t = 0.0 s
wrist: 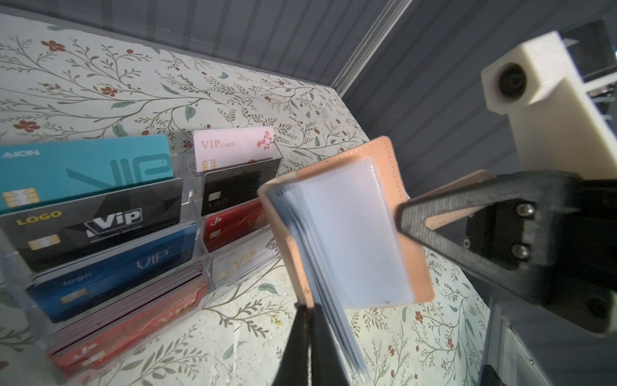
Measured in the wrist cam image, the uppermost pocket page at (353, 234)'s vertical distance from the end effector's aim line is 1.0 cm up.
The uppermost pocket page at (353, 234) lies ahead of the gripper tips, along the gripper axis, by 4.3 cm.
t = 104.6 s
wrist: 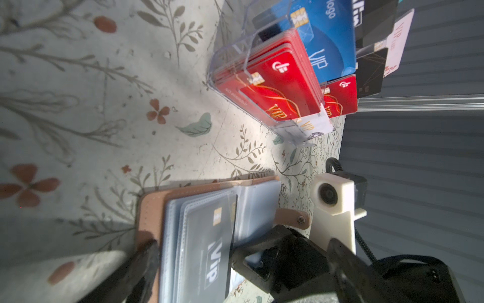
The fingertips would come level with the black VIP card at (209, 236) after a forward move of 2.5 cm.
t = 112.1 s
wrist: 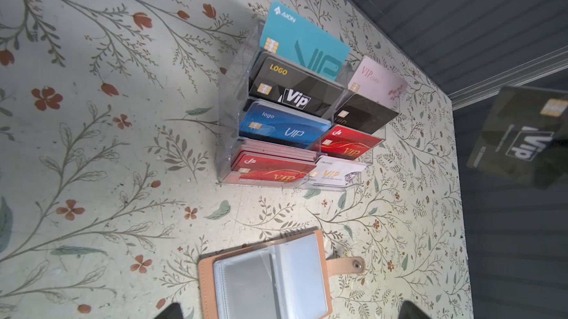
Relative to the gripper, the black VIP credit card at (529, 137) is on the right.
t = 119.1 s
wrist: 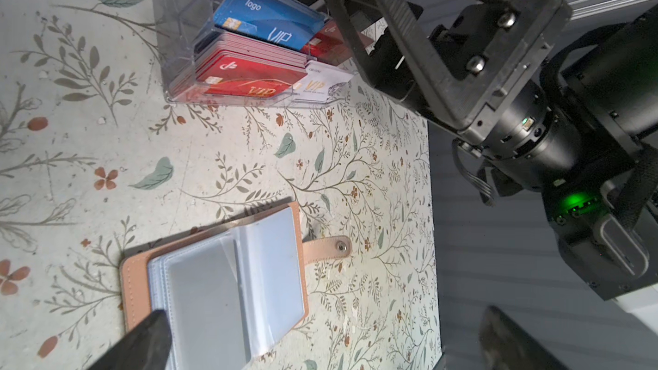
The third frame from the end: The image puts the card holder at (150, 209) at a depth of 9.4 cm.
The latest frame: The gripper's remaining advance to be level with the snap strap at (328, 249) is 17.5 cm.
